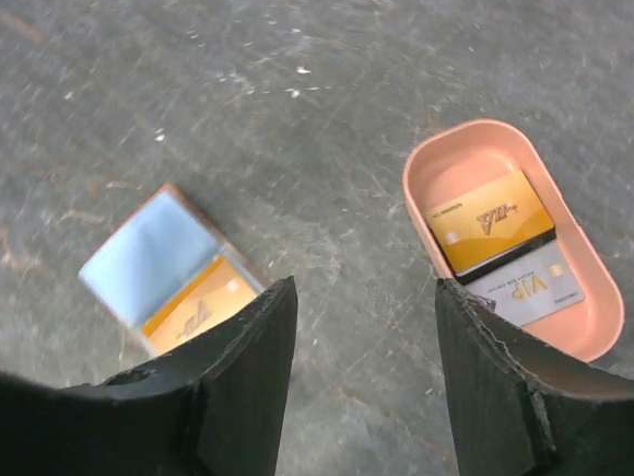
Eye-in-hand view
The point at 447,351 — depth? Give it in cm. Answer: Close to 12.2cm.
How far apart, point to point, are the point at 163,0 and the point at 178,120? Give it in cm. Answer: 14.2cm
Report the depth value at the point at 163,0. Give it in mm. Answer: About 492mm.
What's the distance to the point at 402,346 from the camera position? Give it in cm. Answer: It's 35.3cm away.
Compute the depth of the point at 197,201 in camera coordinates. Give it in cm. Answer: Its depth is about 42.0cm.
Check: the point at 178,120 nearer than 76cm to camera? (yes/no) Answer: Yes
